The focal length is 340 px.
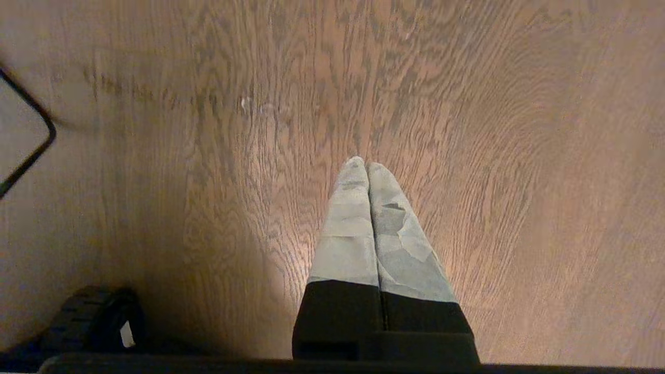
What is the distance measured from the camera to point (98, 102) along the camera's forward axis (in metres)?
0.478

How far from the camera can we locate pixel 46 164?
50.5 centimetres

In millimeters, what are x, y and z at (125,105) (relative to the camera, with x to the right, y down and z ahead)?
(-304, -122, 480)

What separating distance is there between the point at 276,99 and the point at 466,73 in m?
0.276

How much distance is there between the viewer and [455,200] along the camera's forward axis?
0.535m

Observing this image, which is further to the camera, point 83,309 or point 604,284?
point 604,284

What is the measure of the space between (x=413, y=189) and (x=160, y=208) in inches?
15.91

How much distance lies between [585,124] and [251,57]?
1.660 ft

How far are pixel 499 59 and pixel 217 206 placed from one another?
18.69 inches

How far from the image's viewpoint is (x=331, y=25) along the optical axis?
0.451 metres

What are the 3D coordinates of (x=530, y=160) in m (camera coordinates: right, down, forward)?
(0.306, -0.045, 0.516)

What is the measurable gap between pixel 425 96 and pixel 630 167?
1.164 ft

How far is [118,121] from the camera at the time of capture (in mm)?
487

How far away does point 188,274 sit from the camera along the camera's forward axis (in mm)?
565

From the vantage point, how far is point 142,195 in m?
0.522

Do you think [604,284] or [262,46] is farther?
[604,284]

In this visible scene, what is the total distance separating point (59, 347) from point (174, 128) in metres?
0.325

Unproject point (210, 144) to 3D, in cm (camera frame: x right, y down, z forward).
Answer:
(-18.7, -6.6, 50.0)

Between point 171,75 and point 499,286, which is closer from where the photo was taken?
point 171,75

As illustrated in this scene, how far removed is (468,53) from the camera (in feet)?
1.528

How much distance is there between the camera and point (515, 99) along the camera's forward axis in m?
0.487
